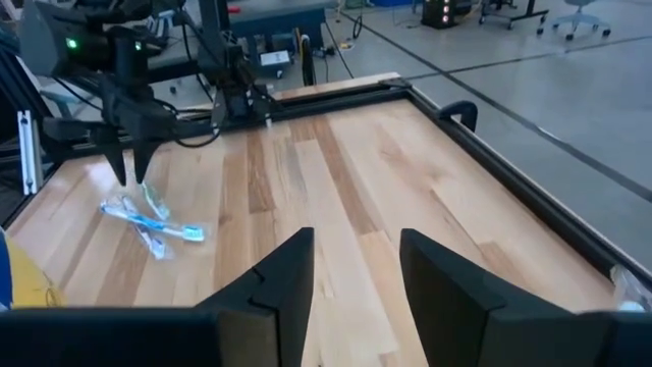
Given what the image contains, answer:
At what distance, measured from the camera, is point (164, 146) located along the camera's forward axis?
66.1 cm

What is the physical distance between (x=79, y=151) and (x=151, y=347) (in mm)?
775

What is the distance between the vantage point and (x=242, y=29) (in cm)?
100.7

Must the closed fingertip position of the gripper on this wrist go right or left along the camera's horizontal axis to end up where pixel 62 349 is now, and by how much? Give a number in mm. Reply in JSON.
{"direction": "left", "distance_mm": 40}

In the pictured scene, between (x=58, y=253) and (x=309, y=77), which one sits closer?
(x=58, y=253)

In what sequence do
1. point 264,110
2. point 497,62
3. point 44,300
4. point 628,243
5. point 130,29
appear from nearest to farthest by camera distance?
point 44,300
point 130,29
point 264,110
point 628,243
point 497,62

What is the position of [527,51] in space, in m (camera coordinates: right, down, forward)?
(2.095, -1.385, 3.414)

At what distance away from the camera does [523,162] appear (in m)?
1.900

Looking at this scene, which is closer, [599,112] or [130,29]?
[130,29]

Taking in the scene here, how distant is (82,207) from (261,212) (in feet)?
0.973

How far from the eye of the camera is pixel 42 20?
1.136 feet

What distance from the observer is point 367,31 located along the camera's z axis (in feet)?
15.203

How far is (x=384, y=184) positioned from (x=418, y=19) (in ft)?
16.963

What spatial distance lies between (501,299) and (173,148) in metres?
0.680

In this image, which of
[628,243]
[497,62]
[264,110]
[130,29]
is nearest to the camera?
[130,29]

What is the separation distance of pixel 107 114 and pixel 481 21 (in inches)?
204.55

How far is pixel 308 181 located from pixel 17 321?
482mm

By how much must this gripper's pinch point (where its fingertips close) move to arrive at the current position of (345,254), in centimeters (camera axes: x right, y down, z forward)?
(1.3, 6.4, 28.2)

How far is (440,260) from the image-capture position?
0.080 metres

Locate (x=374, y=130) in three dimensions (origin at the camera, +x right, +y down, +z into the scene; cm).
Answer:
(9.2, -10.2, 62.9)

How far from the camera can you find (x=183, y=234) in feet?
1.431

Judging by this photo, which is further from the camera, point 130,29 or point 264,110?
point 264,110

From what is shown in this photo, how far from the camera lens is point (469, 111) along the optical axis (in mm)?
609

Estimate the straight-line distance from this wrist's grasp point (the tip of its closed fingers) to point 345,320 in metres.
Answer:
0.244

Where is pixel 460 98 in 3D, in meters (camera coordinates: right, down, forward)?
(1.094, -0.698, 2.672)

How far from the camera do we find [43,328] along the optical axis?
0.116 ft

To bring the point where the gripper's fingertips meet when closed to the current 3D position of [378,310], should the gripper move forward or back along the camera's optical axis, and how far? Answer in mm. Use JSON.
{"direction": "forward", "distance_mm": 220}
